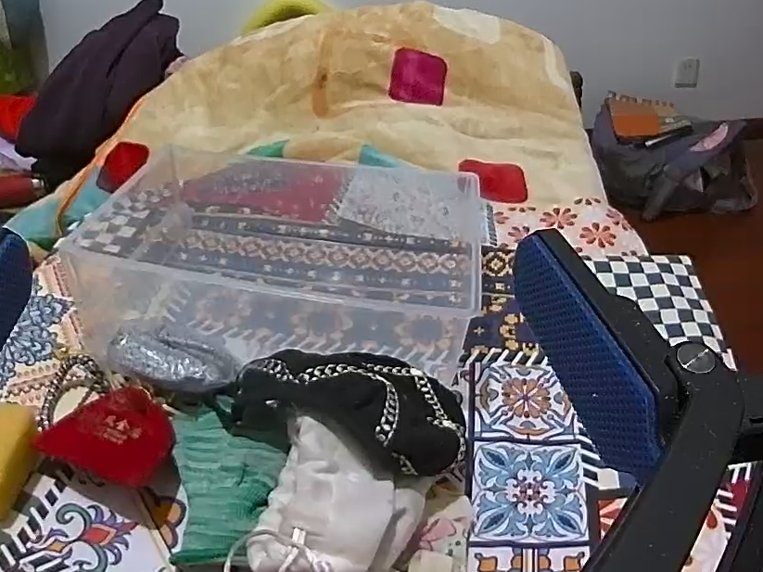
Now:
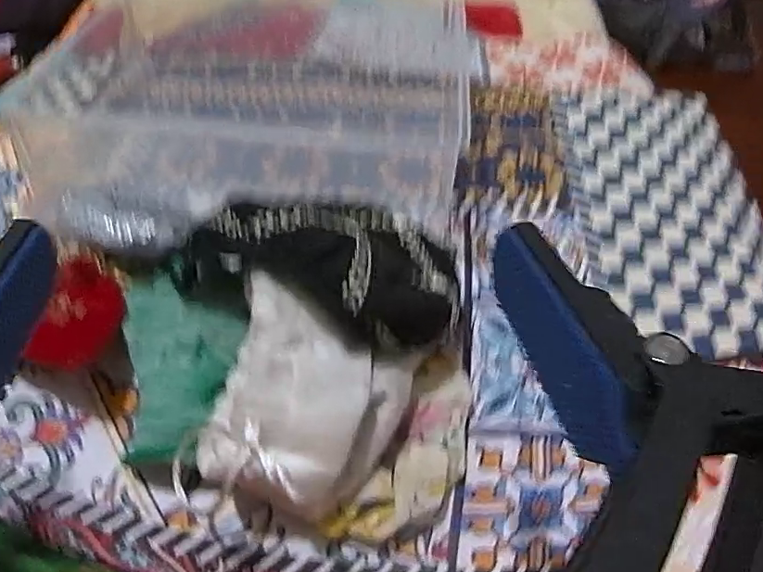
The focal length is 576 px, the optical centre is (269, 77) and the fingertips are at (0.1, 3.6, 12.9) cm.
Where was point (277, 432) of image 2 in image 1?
[319, 536]
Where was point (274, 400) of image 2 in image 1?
[316, 511]
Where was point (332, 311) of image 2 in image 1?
[363, 442]
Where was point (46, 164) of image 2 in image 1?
[92, 299]
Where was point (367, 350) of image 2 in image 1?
[390, 475]
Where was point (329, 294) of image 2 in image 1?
[363, 429]
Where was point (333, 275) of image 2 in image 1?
[369, 414]
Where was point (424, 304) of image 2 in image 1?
[438, 439]
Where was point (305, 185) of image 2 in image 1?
[330, 338]
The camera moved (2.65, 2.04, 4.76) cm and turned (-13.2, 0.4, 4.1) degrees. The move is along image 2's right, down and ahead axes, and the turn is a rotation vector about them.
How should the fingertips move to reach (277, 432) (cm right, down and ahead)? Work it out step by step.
Same point in image 1: (319, 536)
Lens distortion: too large to triangulate
Depth ~ 15.7 cm
Right of the camera ~ 0.3 cm
Down from the camera ~ 11.2 cm
Offset = (right, down, depth) - fingertips = (0.3, 11.2, 15.7) - (0.1, 3.6, 12.9) = (0.2, 7.6, 2.8) cm
If I closed now, would that point be between the fingertips? no
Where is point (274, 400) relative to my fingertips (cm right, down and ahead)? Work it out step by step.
Same point in image 1: (316, 511)
Lens distortion: too large to triangulate
Depth ~ 16.6 cm
Right of the camera ~ 0.2 cm
Down from the camera ~ 10.5 cm
Offset = (right, down, depth) - fingertips = (0.2, 10.5, 16.6) - (0.1, 3.6, 12.9) = (0.1, 6.9, 3.7) cm
If I closed now, would that point be between the fingertips? no
